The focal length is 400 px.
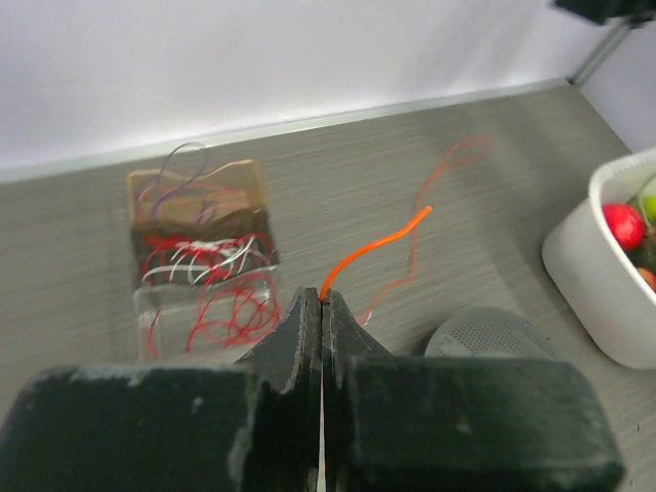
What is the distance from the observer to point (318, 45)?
0.58 meters

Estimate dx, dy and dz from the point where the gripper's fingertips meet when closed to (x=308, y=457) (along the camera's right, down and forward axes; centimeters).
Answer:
(0.0, 1.7, -8.1)

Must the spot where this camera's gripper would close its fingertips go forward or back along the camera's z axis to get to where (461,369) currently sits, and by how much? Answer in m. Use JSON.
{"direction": "back", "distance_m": 0.115}

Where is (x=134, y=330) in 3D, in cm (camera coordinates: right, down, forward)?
(-23.0, 9.7, 47.3)

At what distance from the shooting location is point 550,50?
80.1cm

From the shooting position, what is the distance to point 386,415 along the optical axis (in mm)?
32

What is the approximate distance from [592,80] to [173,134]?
2.937ft

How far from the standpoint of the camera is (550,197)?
0.70 meters

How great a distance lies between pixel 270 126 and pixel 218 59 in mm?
145

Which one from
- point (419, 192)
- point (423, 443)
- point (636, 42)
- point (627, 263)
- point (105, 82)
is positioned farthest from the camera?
point (636, 42)

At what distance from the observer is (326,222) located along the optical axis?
0.59 metres

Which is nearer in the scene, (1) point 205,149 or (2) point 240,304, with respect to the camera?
(2) point 240,304

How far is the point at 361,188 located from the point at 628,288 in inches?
14.78

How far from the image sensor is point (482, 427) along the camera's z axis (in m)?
0.03

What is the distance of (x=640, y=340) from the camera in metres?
0.50

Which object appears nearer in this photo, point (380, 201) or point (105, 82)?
point (105, 82)

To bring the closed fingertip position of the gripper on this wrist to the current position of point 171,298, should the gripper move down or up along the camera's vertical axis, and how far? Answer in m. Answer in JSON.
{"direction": "down", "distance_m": 0.042}

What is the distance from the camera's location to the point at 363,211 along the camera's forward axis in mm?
613

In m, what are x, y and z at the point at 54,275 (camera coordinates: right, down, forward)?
(-0.334, 0.033, 0.486)

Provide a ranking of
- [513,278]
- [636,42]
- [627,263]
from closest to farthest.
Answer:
[627,263]
[513,278]
[636,42]

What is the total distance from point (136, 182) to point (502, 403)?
1.784 feet

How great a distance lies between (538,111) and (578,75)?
194 millimetres

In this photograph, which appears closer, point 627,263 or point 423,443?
point 423,443

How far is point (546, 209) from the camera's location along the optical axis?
26.95 inches

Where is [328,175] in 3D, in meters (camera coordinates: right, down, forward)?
(-0.001, -0.114, 0.633)

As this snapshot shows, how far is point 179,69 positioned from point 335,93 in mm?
256

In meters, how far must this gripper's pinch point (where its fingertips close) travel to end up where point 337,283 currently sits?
0.40
